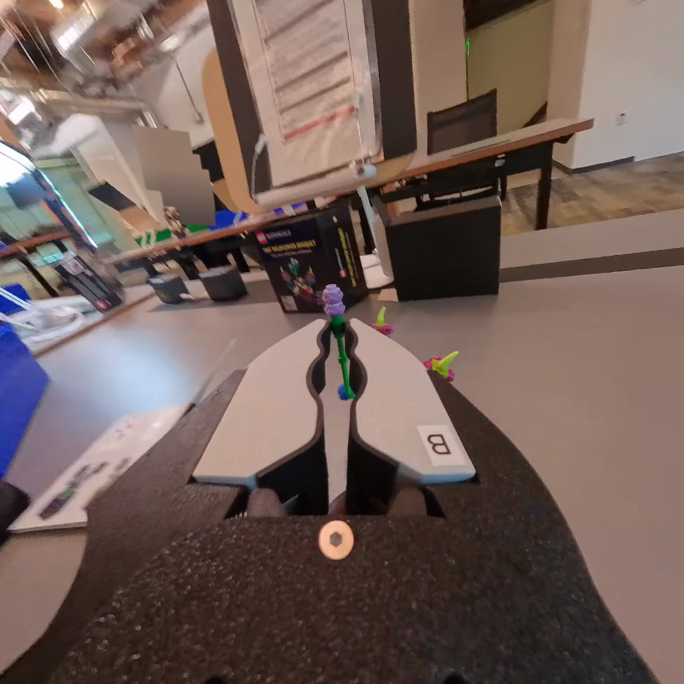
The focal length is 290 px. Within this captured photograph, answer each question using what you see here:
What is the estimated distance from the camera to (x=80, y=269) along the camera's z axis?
2.290 ft

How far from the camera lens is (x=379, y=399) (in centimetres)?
8.4

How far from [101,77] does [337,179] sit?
589.0 cm

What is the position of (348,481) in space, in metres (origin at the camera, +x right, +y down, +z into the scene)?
(0.004, 0.089, 0.184)

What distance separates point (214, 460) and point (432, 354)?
0.241 meters

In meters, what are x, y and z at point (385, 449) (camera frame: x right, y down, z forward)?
(0.011, 0.026, 0.070)

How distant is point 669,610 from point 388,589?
0.151 metres

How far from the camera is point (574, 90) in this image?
3.238m

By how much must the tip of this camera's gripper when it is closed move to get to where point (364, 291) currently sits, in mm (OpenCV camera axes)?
(36, -66, 280)

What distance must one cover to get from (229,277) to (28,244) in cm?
409.9

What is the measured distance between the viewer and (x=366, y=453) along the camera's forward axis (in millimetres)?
70

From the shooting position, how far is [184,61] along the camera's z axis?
418.1 centimetres

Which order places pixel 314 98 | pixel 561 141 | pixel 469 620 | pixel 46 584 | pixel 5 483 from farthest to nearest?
pixel 561 141 → pixel 314 98 → pixel 5 483 → pixel 46 584 → pixel 469 620

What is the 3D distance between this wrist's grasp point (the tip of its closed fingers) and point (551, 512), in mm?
106

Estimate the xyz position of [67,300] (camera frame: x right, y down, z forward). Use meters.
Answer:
(-0.755, -0.113, 0.790)

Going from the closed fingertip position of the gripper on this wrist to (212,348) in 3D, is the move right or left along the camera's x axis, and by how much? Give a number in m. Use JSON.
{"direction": "left", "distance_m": 0.188}

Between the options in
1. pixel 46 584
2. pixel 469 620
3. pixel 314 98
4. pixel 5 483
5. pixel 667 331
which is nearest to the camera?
pixel 469 620

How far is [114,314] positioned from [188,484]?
86.0cm

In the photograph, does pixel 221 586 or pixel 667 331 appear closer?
pixel 221 586

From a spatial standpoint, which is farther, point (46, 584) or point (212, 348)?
point (212, 348)

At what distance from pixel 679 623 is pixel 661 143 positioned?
500.5 cm

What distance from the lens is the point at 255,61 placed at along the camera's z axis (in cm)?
41.1

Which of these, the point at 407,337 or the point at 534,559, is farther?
the point at 407,337

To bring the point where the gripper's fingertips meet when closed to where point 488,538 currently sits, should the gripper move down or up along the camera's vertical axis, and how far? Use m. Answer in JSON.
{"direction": "down", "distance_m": 0.045}

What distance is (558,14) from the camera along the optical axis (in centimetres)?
347.2

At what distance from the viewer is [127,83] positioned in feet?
14.624

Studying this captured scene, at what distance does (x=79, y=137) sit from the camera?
477.6cm
